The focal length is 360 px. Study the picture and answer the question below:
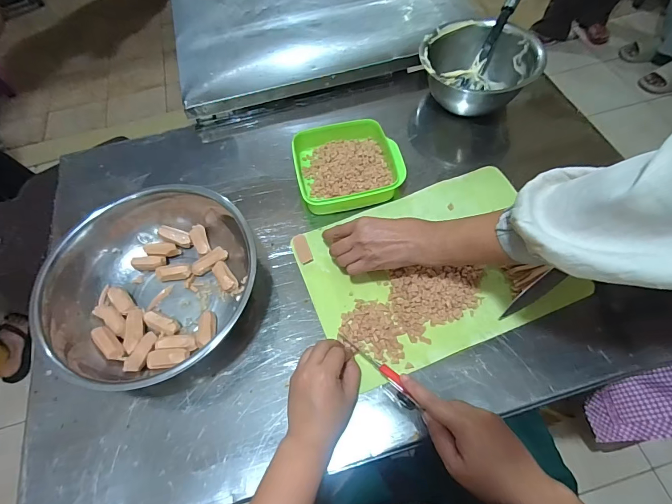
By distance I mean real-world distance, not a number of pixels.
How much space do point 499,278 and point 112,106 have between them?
1.904 metres

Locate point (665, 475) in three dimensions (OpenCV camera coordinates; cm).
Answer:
(86.7, 58.7, 94.6)

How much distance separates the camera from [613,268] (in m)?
0.264

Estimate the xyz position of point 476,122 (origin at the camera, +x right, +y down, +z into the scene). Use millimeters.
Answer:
(262, -241, 669)

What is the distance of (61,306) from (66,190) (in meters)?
0.252

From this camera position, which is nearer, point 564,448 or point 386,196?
point 386,196

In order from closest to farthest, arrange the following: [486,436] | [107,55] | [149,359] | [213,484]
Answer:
[486,436] → [213,484] → [149,359] → [107,55]

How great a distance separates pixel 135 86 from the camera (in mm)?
1734

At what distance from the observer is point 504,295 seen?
0.470 metres

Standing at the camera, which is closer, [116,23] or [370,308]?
[370,308]

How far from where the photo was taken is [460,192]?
1.814 ft

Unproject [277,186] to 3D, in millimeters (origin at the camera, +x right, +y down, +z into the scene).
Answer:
(-94, -107, 580)

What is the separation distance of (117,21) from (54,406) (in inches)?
96.54

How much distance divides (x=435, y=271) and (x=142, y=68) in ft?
6.850

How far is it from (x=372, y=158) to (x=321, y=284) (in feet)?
0.743

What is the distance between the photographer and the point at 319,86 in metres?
0.651

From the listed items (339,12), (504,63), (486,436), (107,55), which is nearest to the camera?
(486,436)

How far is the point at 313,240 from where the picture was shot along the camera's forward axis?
52.1cm

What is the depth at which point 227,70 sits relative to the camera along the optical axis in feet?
2.137

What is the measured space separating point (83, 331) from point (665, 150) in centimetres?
61.1

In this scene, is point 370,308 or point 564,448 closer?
point 370,308

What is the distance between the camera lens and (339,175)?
55.2 cm

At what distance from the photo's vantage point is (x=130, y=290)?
49.5 centimetres
